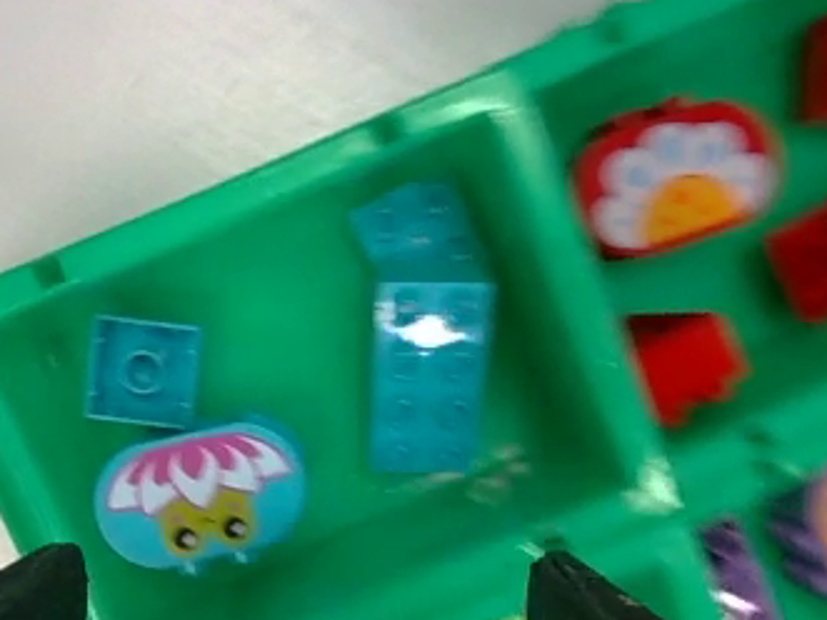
Operator: Compute the distance along the gripper's forward axis from the finger tips to the purple lego @ 753,618. (Unit: metres)
Robot: Approximately 0.08 metres.
Operator: Is the gripper currently to the right of the purple lego @ 753,618, so that it must move left? (Y/N)
Robot: N.
Operator: For the next grasp on the cyan lego @ 141,361, shift left or shift right?
Robot: left
Operator: remaining fingertip advance to the cyan lego @ 141,361, in metres?
Robot: Approximately 0.13 metres.
